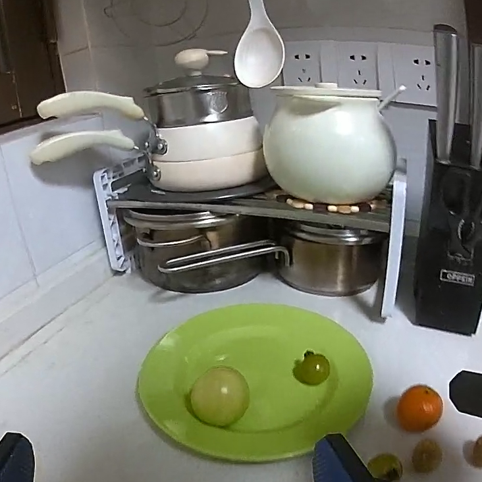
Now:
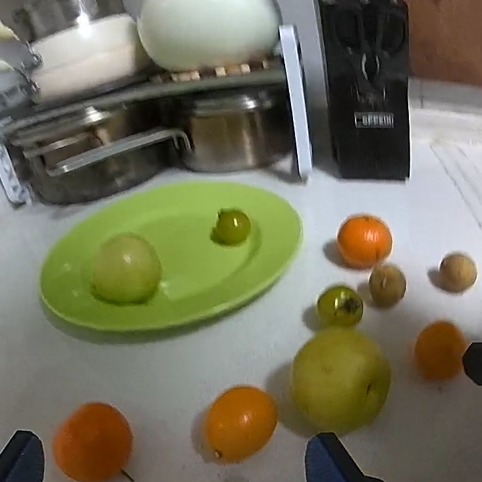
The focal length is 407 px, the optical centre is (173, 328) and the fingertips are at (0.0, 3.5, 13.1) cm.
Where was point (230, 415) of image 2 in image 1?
out of view
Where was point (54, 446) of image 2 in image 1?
out of view
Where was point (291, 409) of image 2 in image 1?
out of view
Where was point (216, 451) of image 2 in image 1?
out of view
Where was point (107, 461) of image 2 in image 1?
out of view
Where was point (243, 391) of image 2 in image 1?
out of view
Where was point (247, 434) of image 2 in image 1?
out of view
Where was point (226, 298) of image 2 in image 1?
[298, 444]
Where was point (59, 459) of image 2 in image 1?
out of view
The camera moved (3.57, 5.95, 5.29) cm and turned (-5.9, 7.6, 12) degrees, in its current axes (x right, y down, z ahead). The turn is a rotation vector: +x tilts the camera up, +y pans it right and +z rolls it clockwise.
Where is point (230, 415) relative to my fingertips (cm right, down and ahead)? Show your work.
In image 1: out of view, so can't triangulate
Estimated depth: about 17.9 cm
Right of the camera = (x - centre x) * depth / focal length = (230 - 173) * 17.9 / 407 = 2.5 cm
Down from the camera = (y - centre y) * depth / focal length = (415 - 328) * 17.9 / 407 = 3.8 cm
Offset = (right, down, depth) - fingertips = (2.5, 3.8, 17.9) - (0.0, 3.5, 13.1) = (2.5, 0.3, 4.8) cm
Between the fingers? no
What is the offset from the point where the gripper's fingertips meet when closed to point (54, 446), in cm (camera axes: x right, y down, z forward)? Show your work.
In image 1: out of view, so can't triangulate
Estimated depth: about 18.3 cm
Right of the camera: about -5.7 cm
Down from the camera: about 5.6 cm
Offset = (right, down, depth) - fingertips = (-5.7, 5.6, 18.3) - (0.0, 3.5, 13.1) = (-5.7, 2.1, 5.2) cm
Between the fingers? no
